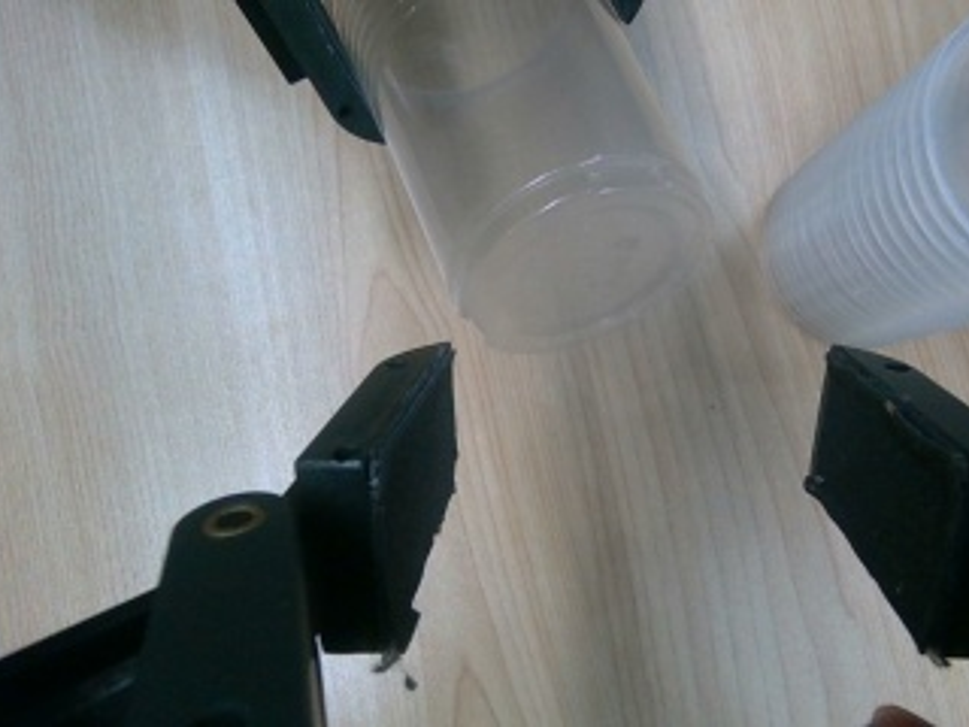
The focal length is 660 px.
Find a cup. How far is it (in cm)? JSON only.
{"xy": [552, 186], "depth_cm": 10.3}
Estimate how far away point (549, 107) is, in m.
0.108
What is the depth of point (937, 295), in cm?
16.9
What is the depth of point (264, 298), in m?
0.209
